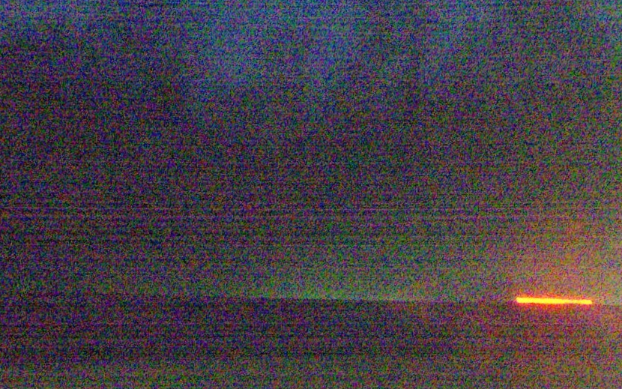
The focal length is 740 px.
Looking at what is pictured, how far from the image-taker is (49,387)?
5842 millimetres

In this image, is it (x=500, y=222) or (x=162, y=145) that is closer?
(x=162, y=145)

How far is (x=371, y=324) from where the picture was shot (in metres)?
9.31

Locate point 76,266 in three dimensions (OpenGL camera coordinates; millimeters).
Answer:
(-10616, -3155, -33596)

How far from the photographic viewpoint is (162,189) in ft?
119

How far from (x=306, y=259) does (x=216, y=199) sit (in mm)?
6270

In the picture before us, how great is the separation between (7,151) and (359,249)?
33066mm

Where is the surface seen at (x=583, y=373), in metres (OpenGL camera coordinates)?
(3.36, -2.10, -8.79)

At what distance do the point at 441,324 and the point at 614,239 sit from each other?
5435 cm

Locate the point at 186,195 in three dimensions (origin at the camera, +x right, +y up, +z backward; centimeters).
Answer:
(-606, -9, -3640)

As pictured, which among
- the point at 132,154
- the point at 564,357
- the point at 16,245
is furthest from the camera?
the point at 132,154

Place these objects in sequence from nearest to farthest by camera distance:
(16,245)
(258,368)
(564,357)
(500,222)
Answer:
1. (258,368)
2. (564,357)
3. (16,245)
4. (500,222)

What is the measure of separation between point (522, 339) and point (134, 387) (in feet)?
17.2

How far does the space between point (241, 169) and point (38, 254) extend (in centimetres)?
1094

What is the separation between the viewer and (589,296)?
12334mm

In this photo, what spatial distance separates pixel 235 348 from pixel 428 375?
2106mm

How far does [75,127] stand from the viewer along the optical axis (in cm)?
3421

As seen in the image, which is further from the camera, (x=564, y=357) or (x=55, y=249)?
(x=55, y=249)

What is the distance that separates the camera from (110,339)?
6.88 metres

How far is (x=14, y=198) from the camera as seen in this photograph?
3323cm

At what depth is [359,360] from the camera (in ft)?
23.8

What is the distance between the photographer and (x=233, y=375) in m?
6.63

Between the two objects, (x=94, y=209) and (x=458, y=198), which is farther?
(x=458, y=198)
